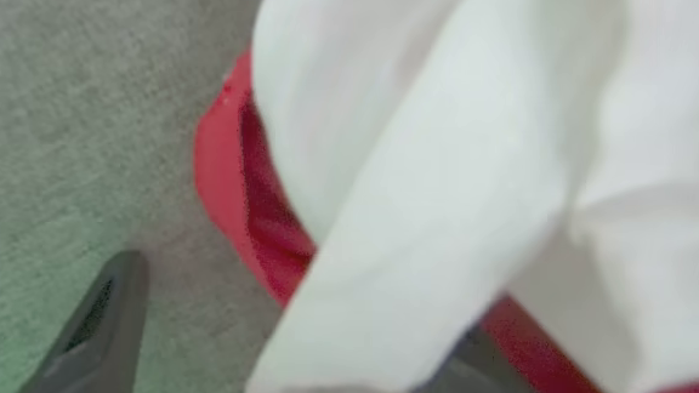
Question: What's the range from the camera to point 182,12 (centimeters)?
Answer: around 9.7 cm

Question: Which is closer to the camera if you compare point 69,376 and point 211,288?
Answer: point 69,376

Question: What's the distance to point 145,155 from the camera position (centimeters)?
Answer: around 9.7 cm

Question: What distance is point 195,342 from the camera at (centimeters)?
Answer: around 10.2 cm

Question: How far does point 79,46 lie from the point of view of this shot (centimeters)?
Answer: around 9.3 cm

Question: Find the depth of point 240,372. (Unit: centimeters)
Answer: around 10.5 cm

